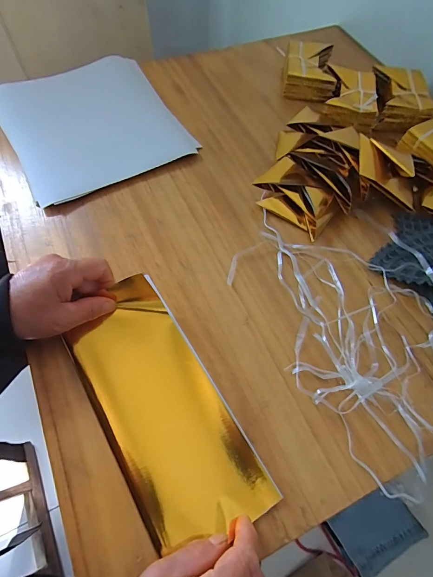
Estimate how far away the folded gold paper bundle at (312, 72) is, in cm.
52.9
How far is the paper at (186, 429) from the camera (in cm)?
28.9
